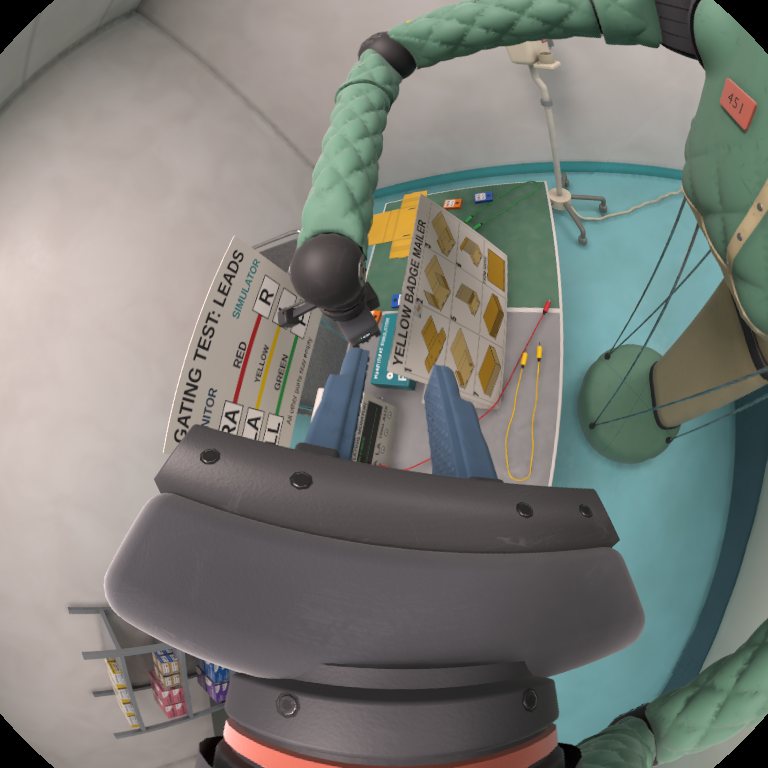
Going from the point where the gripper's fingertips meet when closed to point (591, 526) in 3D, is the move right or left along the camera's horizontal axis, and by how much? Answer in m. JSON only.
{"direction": "right", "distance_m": 0.045}

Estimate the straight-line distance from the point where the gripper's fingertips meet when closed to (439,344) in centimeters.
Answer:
42.8

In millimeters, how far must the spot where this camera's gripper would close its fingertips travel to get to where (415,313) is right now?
410

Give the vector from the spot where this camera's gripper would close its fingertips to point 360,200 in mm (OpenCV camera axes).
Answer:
(-34, -208, 157)

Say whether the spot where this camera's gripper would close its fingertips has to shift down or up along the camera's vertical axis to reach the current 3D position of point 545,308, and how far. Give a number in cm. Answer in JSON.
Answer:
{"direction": "up", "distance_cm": 17.4}

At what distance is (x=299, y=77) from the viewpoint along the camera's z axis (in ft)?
4.00

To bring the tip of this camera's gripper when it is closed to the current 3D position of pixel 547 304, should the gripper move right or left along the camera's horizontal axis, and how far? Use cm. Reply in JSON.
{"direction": "right", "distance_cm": 38.3}

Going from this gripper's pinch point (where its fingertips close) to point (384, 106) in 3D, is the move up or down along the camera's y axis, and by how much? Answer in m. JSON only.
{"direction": "up", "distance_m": 0.424}

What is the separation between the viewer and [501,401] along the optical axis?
2.138 feet

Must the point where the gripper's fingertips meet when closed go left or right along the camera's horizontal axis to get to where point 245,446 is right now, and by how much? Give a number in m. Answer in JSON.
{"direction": "left", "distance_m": 0.037}

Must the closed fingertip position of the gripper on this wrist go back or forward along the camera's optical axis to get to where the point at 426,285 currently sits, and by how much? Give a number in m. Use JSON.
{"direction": "forward", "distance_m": 0.410}

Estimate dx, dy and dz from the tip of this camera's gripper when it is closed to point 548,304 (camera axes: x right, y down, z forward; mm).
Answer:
(386, -185, 487)

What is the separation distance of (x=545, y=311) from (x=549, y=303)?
0.078 ft

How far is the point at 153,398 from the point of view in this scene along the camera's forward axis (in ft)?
4.25

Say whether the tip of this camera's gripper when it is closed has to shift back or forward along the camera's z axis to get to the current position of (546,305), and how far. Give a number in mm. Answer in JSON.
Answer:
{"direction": "forward", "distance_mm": 488}

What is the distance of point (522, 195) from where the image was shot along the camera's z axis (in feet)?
2.49

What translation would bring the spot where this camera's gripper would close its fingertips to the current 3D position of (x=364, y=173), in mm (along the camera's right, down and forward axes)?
(-31, -251, 157)

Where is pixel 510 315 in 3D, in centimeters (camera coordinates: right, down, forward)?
(31.0, -16.8, 69.3)
